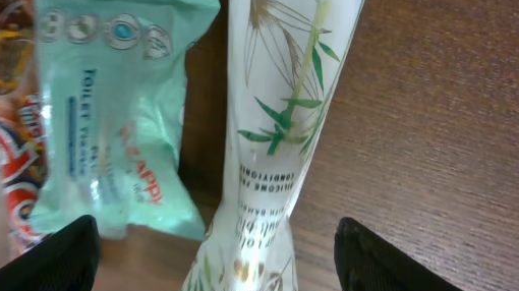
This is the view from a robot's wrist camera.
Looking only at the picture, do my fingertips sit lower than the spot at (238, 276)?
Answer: no
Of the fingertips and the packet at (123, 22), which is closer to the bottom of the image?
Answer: the fingertips
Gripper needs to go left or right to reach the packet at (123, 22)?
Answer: left
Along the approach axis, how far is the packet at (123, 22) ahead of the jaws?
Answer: 5.8 centimetres
